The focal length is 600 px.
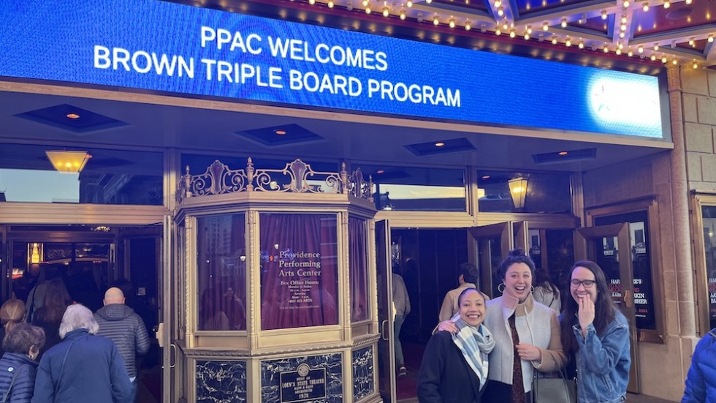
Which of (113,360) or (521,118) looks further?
(521,118)

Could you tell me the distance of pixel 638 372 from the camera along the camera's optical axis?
282 inches

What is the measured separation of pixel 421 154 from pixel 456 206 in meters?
1.05

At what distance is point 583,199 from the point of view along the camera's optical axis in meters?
8.21

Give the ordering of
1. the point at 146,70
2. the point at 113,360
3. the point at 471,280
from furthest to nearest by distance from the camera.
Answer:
the point at 471,280 > the point at 146,70 > the point at 113,360

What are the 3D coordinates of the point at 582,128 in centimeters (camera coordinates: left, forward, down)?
(-234, 626, -76)

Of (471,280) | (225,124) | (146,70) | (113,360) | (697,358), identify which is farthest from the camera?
(471,280)

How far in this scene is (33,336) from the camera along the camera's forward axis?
3.61 metres

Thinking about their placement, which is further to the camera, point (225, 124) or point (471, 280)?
point (471, 280)

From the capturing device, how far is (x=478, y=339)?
2844mm

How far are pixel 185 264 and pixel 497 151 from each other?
3596 millimetres

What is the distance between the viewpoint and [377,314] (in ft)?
20.1

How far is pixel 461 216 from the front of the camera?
7539 millimetres

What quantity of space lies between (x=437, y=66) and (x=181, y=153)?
273 cm

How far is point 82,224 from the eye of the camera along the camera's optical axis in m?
5.81

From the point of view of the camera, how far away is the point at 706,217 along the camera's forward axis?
701cm

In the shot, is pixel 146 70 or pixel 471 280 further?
pixel 471 280

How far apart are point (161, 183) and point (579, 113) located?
438 cm

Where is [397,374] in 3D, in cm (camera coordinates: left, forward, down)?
(-53, 814, 233)

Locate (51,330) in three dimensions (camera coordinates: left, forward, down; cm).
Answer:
(270, 530, 113)

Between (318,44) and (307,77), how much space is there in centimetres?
31

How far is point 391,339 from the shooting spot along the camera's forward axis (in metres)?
6.30

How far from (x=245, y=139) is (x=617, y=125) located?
3.96 meters
